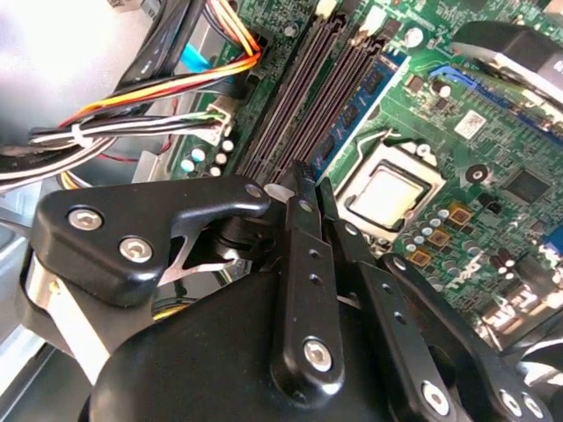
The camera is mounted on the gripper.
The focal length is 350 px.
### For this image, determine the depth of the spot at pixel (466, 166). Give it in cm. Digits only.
19.7

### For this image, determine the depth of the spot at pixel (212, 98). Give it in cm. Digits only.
18.1

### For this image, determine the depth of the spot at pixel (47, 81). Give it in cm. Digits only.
20.6

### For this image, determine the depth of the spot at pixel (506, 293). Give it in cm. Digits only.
23.9

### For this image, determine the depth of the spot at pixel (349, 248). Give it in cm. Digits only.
11.6

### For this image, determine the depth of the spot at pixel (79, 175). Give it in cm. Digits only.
22.9

